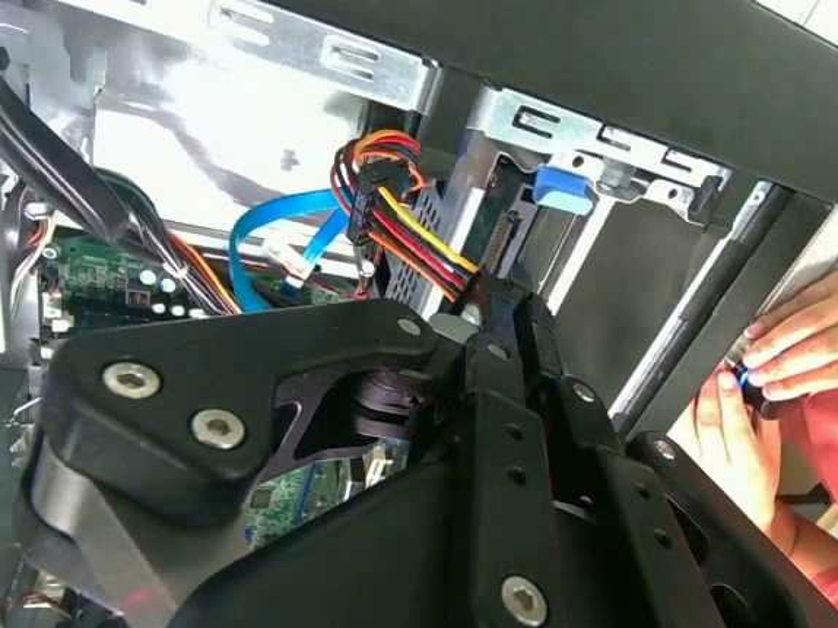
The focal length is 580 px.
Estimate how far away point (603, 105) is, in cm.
14.1
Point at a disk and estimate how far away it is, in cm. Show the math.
Location: (565, 192)
Opposite edges: (559, 210), (569, 172)
Size in pixels = √((569 - 559)² + (210 - 172)²) = 39 px
Physical size ≈ 1.2 cm
Distance from the camera = focal length · physical size / size in pixels = 580 · 1.2 / 39 = 17.8 cm
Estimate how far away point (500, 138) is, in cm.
14.4
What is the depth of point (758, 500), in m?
0.536
